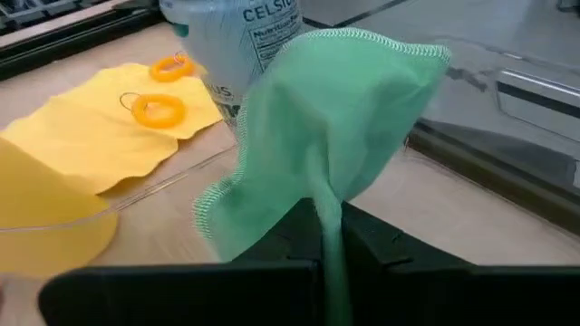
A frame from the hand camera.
What's the distance from my viewpoint to pixel x=328, y=66?
It's 97 millimeters away.
What's the distance from my viewpoint to pixel x=185, y=244?
It's 192 millimeters away.
What's the distance from my viewpoint to pixel x=177, y=55?
It's 365 millimeters away.
What's the distance from my viewpoint to pixel x=130, y=164?
It's 246 millimeters away.
What's the distance from my viewpoint to pixel x=334, y=302?
It's 77 millimeters away.
What's the distance from my viewpoint to pixel x=111, y=95?
It's 322 millimeters away.
what is distance of pixel x=309, y=60 to the camera
98 millimeters or so.
